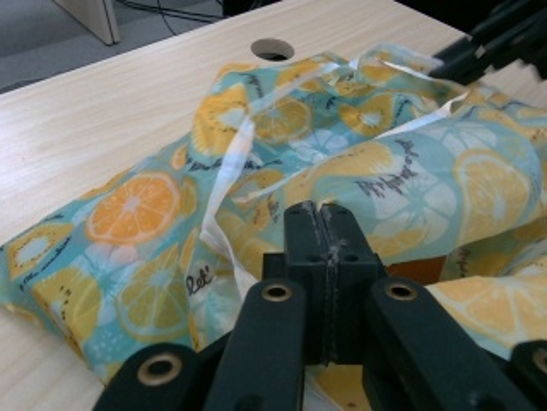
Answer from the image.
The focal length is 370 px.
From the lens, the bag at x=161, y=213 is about 20.0 centimeters away.
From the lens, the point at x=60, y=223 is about 22.3 centimeters away.
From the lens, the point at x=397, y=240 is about 12.6 centimeters away.
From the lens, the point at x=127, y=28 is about 166.7 centimeters away.
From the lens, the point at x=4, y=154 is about 28.2 centimeters away.
